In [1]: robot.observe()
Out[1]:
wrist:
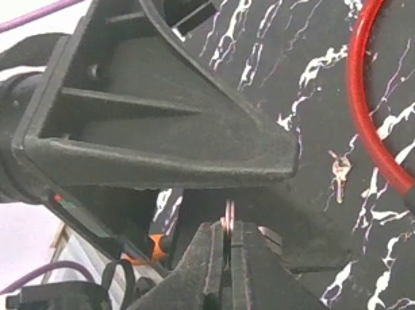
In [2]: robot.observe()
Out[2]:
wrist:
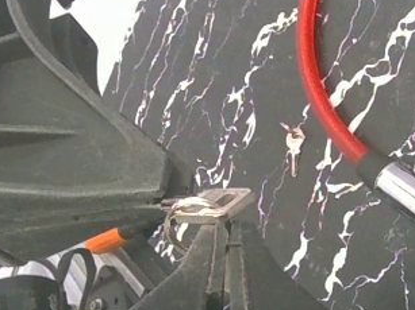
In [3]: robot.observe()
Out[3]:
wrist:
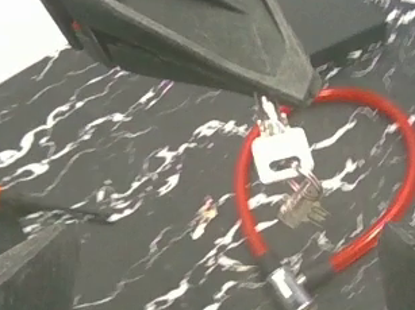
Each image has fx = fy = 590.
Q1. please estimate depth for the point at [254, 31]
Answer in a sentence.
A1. In camera coordinates, the point at [254, 31] has a depth of 195 millimeters.

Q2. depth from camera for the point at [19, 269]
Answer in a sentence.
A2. Relative to the camera, the point at [19, 269] sits at a depth of 110 millimeters.

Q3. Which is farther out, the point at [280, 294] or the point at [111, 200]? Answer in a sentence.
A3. Depth comparison of the point at [280, 294] and the point at [111, 200]: the farther is the point at [111, 200].

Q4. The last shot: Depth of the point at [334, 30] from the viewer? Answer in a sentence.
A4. The camera sees the point at [334, 30] at a depth of 624 millimeters.

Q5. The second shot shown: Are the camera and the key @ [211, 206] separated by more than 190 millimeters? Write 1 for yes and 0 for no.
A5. 0

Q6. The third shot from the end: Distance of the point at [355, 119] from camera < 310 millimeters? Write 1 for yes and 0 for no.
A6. 0

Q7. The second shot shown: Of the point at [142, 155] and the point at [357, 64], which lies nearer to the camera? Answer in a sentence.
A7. Weighing the point at [142, 155] against the point at [357, 64] for camera distance, the nearer is the point at [142, 155].

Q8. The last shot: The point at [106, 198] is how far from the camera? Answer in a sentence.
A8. The distance from the camera to the point at [106, 198] is 582 millimeters.

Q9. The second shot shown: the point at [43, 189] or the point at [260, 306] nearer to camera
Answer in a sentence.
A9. Comparing how far the point at [43, 189] and the point at [260, 306] are from the camera, the nearer is the point at [260, 306].

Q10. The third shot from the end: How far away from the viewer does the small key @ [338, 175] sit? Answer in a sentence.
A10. From where the picture was taken, the small key @ [338, 175] is about 441 millimeters away.

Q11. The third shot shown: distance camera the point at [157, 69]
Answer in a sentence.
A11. Seen from the camera, the point at [157, 69] lies at a depth of 220 millimeters.

